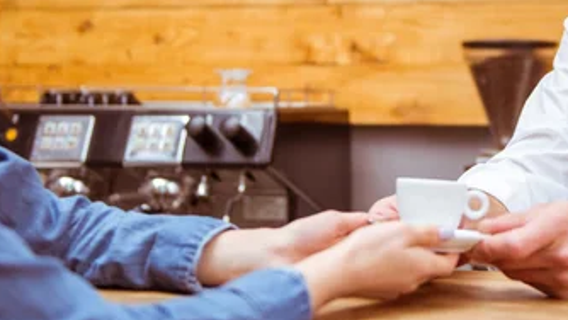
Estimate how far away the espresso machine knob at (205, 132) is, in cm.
217.8
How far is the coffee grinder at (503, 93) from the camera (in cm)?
233.8
